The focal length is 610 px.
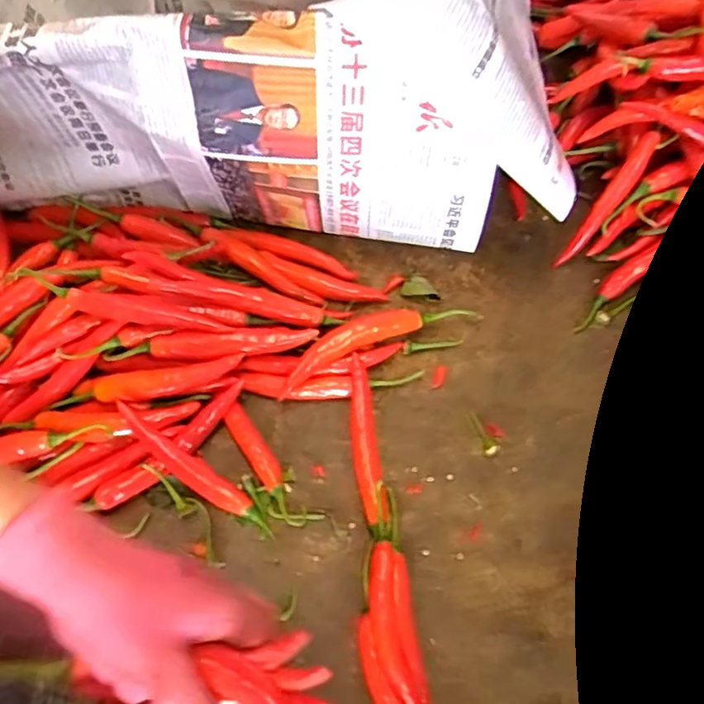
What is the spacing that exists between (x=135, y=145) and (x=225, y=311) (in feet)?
0.545

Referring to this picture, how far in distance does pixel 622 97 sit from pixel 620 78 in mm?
22

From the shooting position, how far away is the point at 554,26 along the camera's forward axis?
67.6 cm

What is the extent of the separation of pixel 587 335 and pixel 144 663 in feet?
1.431

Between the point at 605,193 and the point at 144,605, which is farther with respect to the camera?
the point at 605,193

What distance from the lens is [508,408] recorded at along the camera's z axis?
0.532m

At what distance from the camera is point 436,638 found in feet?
1.479

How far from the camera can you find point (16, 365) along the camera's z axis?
0.524 m

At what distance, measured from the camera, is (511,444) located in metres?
0.506

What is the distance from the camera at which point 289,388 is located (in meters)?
0.523

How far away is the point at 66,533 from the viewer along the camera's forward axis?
288mm

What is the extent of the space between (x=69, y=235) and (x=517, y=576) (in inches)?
19.90

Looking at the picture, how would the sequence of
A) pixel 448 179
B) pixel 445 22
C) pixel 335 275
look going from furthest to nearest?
pixel 335 275 → pixel 448 179 → pixel 445 22

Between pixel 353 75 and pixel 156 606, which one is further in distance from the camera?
pixel 353 75

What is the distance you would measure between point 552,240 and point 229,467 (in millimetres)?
371

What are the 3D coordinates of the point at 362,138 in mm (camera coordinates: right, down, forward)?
(8, -165, 473)

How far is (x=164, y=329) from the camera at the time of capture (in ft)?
1.710

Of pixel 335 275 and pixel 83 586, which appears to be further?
pixel 335 275

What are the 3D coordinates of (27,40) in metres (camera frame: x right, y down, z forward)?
(-0.223, -0.214, 0.420)

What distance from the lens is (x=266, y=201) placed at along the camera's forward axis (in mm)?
552

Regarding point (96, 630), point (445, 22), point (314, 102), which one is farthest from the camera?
point (314, 102)

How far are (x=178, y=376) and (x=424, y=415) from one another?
0.211 meters

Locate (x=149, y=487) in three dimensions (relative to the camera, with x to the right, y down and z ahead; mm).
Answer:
(-167, 111, 502)
